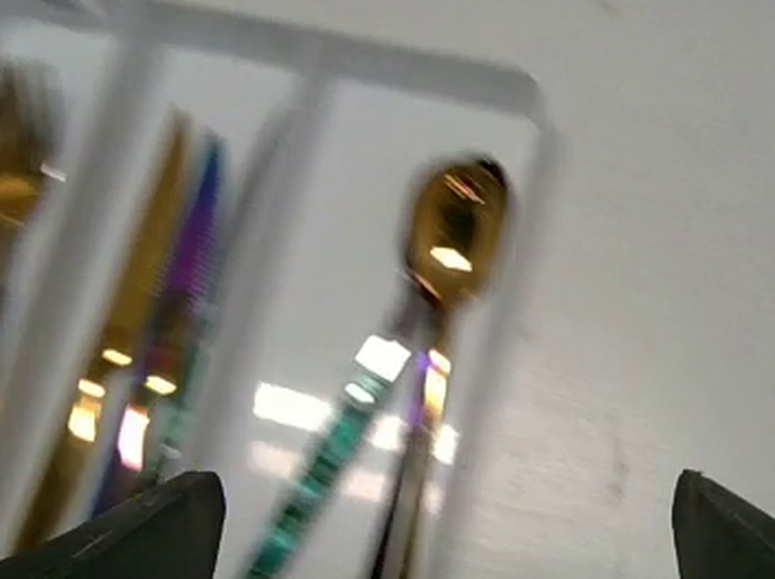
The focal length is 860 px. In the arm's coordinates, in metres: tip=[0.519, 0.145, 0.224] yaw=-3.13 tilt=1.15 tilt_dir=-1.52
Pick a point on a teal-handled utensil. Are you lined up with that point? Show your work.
Teal-handled utensil: at (306, 487)
Spot straight below the gripper: (506, 571)
Gap right in the image ≈ -0.079 m
Gap up in the image ≈ 0.032 m
Image right, in the arm's axes = (cos(yaw), sin(yaw)) = (cos(-3.13), sin(-3.13)) = (-1.000, -0.012)
Image up, in the arm's axes = (-sin(yaw), cos(yaw)) = (0.012, -1.000)
Move = gap right × image right + gap up × image up = -0.079 × (-1.000, -0.012) + 0.032 × (0.012, -1.000) = (0.079, -0.031) m
Target = tip + move = (0.519, 0.145) + (0.079, -0.031) = (0.598, 0.114) m
Length of the move = √(0.079² + (-0.031)²) = 0.085 m
Lined up (within 0.02 m)? 0.085 ≥ 0.02, so no
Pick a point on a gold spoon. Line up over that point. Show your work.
Gold spoon: at (448, 235)
Spot straight below the gripper: (506, 571)
Gap right in the image ≈ -0.021 m
Gap up in the image ≈ 0.129 m
Image right, in the arm's axes = (cos(yaw), sin(yaw)) = (cos(-3.13), sin(-3.13)) = (-1.000, -0.012)
Image up, in the arm's axes = (-sin(yaw), cos(yaw)) = (0.012, -1.000)
Move = gap right × image right + gap up × image up = -0.021 × (-1.000, -0.012) + 0.129 × (0.012, -1.000) = (0.023, -0.129) m
Target = tip + move = (0.519, 0.145) + (0.023, -0.129) = (0.542, 0.016) m
Length of the move = √(0.023² + (-0.129)²) = 0.131 m
Lined up already (within 0.02 m)? 0.131 ≥ 0.02, so no
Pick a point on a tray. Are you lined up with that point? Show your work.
Tray: at (306, 49)
Spot straight below the gripper: (506, 571)
Gap right in the image ≈ -0.084 m
Gap up in the image ≈ 0.219 m
Image right, in the arm's axes = (cos(yaw), sin(yaw)) = (cos(-3.13), sin(-3.13)) = (-1.000, -0.012)
Image up, in the arm's axes = (-sin(yaw), cos(yaw)) = (0.012, -1.000)
Move = gap right × image right + gap up × image up = -0.084 × (-1.000, -0.012) + 0.219 × (0.012, -1.000) = (0.087, -0.218) m
Target = tip + move = (0.519, 0.145) + (0.087, -0.218) = (0.606, -0.073) m
Length of the move = √(0.087² + (-0.218)²) = 0.235 m
Lined up (within 0.02 m)? 0.235 ≥ 0.02, so no
